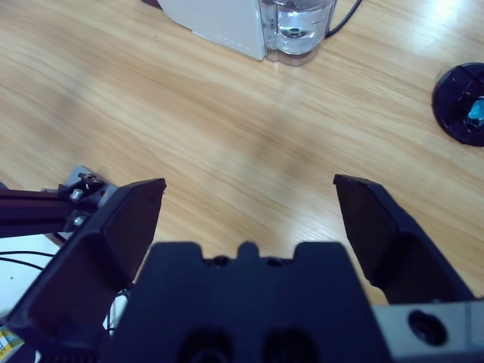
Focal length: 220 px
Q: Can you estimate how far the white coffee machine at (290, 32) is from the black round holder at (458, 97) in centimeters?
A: 22.6 cm
